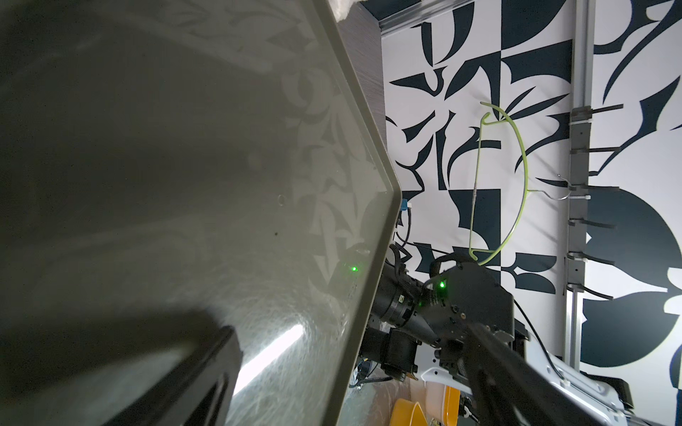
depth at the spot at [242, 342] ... 10 cm
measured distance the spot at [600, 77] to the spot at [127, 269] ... 80 cm
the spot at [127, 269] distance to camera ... 7 cm
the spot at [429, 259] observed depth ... 79 cm
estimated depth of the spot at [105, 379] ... 7 cm
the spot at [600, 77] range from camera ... 51 cm
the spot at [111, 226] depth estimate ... 7 cm
